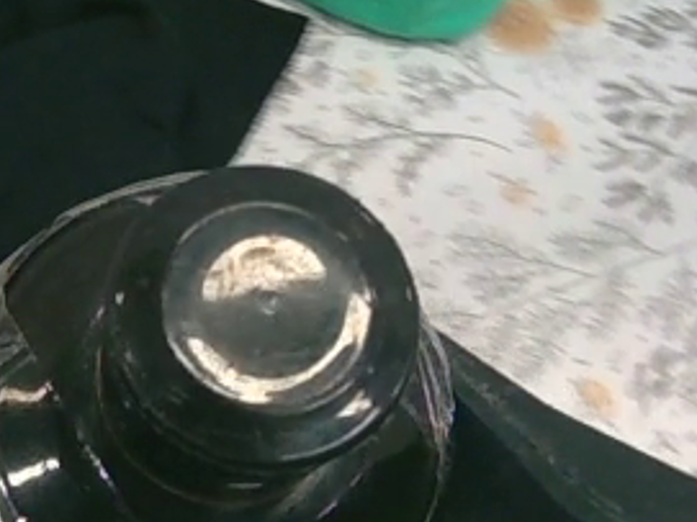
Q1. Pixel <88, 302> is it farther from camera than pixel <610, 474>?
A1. Yes.

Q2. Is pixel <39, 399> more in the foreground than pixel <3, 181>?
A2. Yes.

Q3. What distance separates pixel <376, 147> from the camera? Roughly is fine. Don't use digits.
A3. Forty-eight centimetres.

